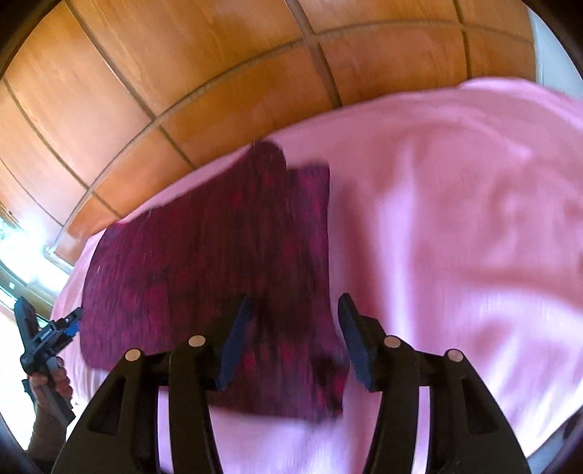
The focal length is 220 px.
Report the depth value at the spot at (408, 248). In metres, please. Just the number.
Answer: 0.175
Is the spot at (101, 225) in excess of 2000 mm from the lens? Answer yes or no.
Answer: No.
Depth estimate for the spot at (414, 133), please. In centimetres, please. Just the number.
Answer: 25.7
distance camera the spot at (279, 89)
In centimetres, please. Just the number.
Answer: 39.7
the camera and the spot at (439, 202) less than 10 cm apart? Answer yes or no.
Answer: No.
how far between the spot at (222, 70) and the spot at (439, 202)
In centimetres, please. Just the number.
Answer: 45.7
